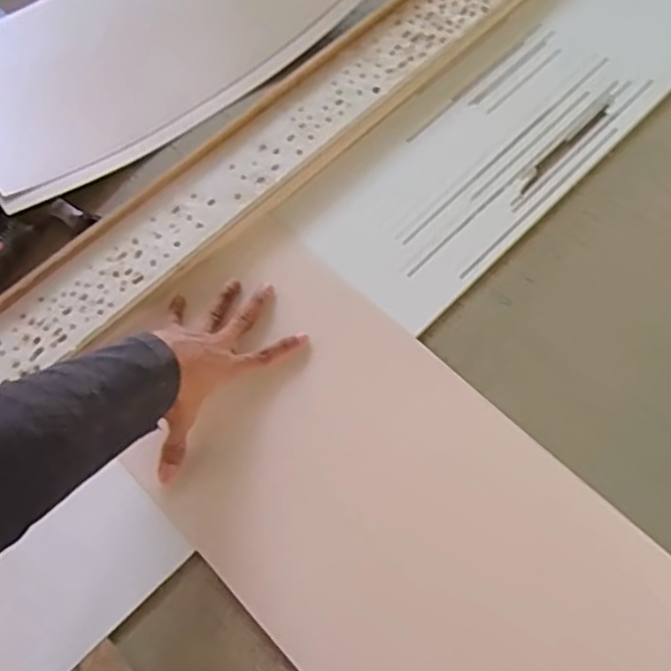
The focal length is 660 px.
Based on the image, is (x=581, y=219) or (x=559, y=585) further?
(x=581, y=219)

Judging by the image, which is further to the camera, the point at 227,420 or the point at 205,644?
the point at 227,420

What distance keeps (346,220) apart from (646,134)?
0.357 meters

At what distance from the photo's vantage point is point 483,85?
0.794 metres

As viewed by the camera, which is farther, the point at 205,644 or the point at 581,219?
the point at 581,219

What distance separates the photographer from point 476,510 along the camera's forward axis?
673mm

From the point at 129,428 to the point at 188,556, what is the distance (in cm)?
15.2

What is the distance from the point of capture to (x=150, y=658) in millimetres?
556

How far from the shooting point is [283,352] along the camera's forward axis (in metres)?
0.651

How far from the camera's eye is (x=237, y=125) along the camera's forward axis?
2.498ft

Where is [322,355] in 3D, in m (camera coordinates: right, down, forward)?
(-0.013, 0.019, 0.662)

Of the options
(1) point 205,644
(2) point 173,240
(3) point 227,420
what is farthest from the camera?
(2) point 173,240

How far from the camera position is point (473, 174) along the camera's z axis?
751 mm

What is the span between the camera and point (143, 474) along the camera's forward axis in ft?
1.951

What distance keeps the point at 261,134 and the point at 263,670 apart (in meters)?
0.544

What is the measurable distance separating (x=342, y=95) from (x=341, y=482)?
0.442 metres

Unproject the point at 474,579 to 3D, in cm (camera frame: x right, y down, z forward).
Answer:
(13.2, 23.2, 66.2)

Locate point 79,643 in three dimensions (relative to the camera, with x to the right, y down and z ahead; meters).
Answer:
(-0.213, 0.254, 0.550)

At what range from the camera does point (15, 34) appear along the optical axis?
83.5cm

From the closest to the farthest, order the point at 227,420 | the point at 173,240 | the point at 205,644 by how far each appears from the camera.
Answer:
the point at 205,644
the point at 227,420
the point at 173,240

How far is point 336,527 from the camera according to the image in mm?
667

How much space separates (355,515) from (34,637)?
0.304 meters

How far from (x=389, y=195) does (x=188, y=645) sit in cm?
48.7
